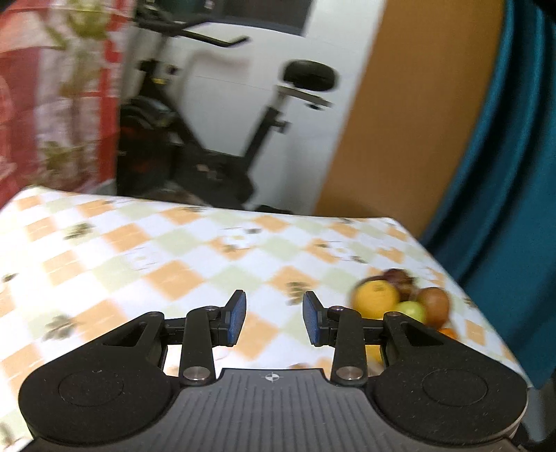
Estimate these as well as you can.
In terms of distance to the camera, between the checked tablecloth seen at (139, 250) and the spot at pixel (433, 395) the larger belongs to the checked tablecloth seen at (139, 250).
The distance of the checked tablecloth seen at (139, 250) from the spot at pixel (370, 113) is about fifty-one centimetres.
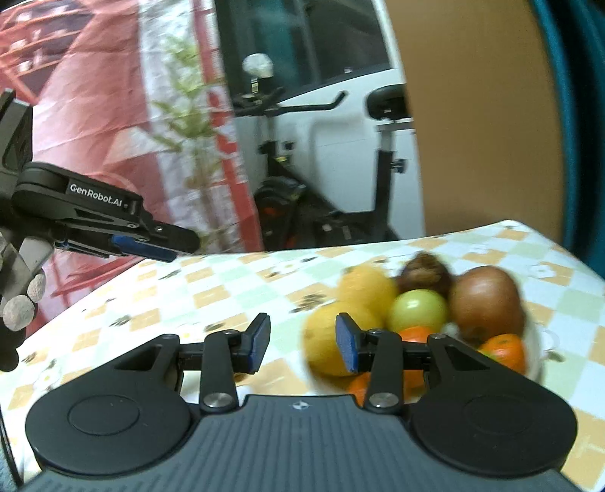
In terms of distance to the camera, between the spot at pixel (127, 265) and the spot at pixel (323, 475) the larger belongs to the spot at pixel (127, 265).
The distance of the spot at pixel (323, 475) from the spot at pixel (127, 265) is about one hundred five centimetres.
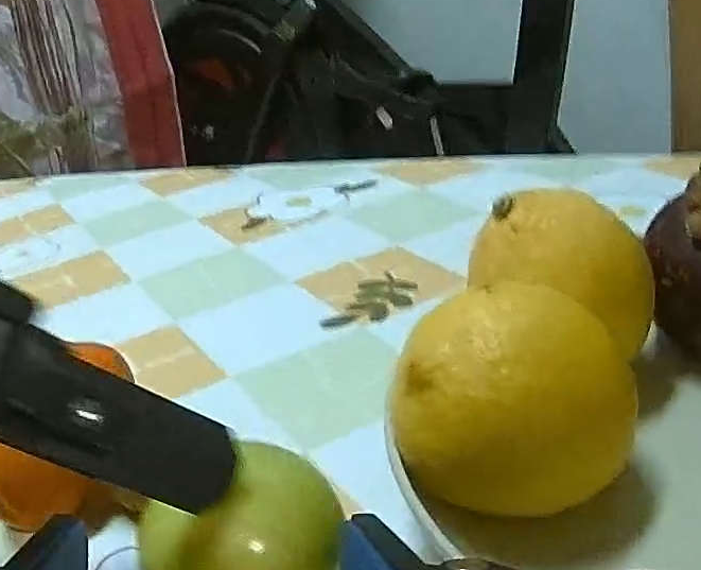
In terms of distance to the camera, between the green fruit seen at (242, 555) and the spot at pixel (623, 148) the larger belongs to the spot at pixel (623, 148).
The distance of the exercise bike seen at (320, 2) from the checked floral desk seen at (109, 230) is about eighty centimetres.
